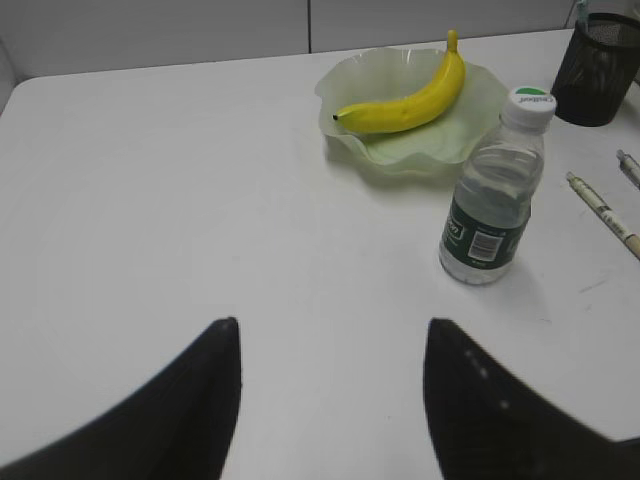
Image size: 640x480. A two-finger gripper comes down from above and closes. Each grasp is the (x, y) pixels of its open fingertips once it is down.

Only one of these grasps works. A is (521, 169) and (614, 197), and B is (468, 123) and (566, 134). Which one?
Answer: B

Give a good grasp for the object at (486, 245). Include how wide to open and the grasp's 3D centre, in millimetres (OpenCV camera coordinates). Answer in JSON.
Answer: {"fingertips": [[475, 133], [558, 153]], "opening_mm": 55, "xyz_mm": [134, -54, 338]}

